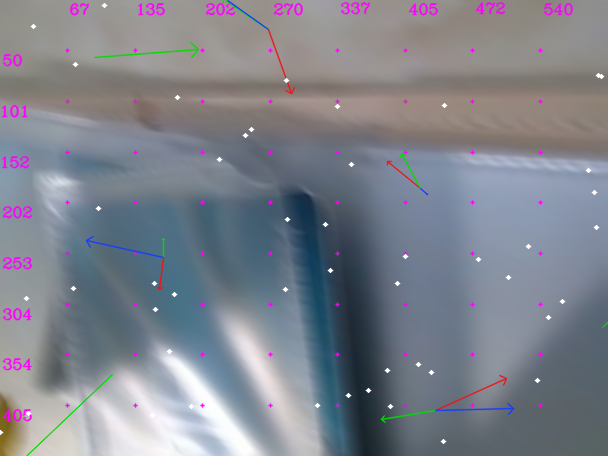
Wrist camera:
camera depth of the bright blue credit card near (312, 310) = 9.5 centimetres
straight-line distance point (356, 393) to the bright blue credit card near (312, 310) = 1.4 centimetres
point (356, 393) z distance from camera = 10.0 centimetres
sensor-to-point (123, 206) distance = 11.3 centimetres
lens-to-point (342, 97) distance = 9.9 centimetres
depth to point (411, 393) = 9.5 centimetres
